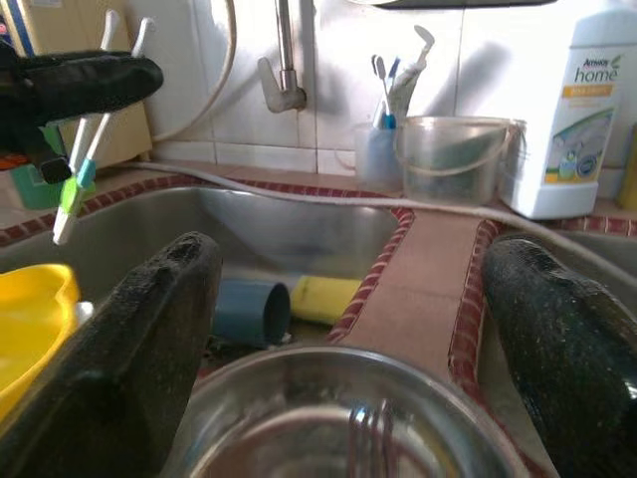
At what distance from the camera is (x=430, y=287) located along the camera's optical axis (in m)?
0.303

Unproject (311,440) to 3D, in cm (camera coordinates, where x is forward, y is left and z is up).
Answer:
(18.2, 0.3, -9.5)

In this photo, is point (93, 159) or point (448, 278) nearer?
point (93, 159)

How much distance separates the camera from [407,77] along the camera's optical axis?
42.6 centimetres

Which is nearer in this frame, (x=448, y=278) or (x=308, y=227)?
(x=448, y=278)

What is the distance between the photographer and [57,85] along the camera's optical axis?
0.203 m

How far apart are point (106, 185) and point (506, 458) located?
1.955ft

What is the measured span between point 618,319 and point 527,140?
384 mm

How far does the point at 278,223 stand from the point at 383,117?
0.203 metres

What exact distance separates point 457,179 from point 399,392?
0.277 meters

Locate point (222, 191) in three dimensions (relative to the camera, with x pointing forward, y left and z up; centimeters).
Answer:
(58.1, 13.8, 6.1)

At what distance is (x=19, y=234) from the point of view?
450mm

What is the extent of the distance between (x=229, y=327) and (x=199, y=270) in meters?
0.398

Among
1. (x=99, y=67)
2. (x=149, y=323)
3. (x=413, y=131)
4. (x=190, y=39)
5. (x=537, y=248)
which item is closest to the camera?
(x=149, y=323)

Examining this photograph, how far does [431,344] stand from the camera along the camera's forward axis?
0.245 m

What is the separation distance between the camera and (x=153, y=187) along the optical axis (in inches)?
23.46

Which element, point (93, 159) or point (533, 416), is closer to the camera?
point (533, 416)

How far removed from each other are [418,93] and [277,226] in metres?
0.254

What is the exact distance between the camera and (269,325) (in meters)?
0.462

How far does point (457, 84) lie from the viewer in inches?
18.84

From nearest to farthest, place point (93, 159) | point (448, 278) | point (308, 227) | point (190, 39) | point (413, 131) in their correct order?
point (93, 159) < point (448, 278) < point (413, 131) < point (308, 227) < point (190, 39)

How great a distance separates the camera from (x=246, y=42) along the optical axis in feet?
1.866

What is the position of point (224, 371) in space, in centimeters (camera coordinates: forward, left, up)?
(19.1, 4.5, -6.6)
